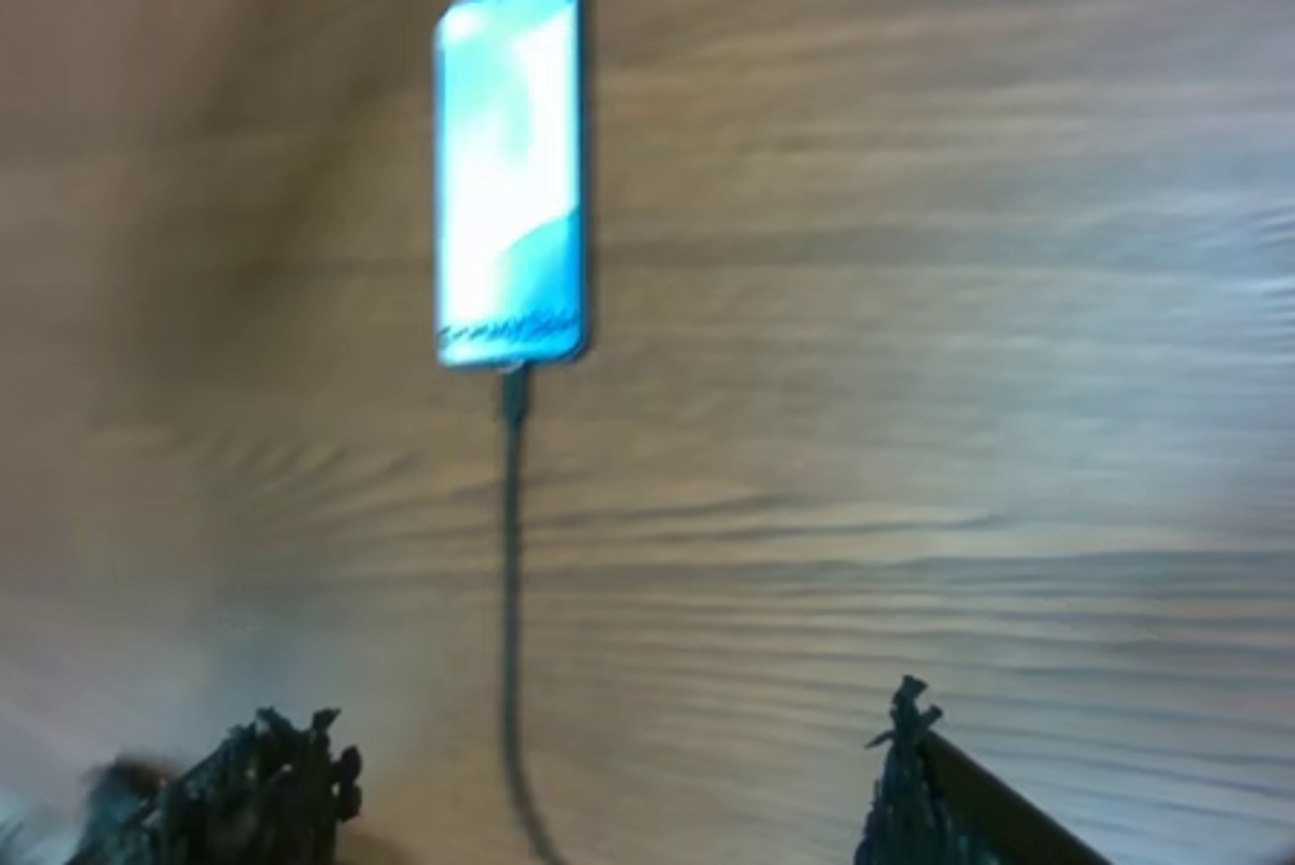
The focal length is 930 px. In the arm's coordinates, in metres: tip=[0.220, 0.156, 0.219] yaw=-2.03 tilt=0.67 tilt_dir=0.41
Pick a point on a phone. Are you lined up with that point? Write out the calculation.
Phone: pixel (509, 30)
Spot straight below the gripper: (995, 536)
Gap right in the picture: about -0.188 m
Gap up in the picture: about 0.196 m
Picture right, in the arm's axes = (cos(yaw), sin(yaw)) = (cos(-2.03), sin(-2.03)) = (-0.443, -0.896)
Picture up, in the arm's axes = (-sin(yaw), cos(yaw)) = (0.896, -0.443)
Move = gap right * picture right + gap up * picture up = -0.188 * (-0.443, -0.896) + 0.196 * (0.896, -0.443) = (0.259, 0.082) m
Target = tip + move = (0.220, 0.156) + (0.259, 0.082) = (0.479, 0.238) m
Distance to move = sqrt(0.259^2 + 0.082^2) = 0.272 m
Lined up (within 0.02 m)? 0.272 >= 0.02, so no
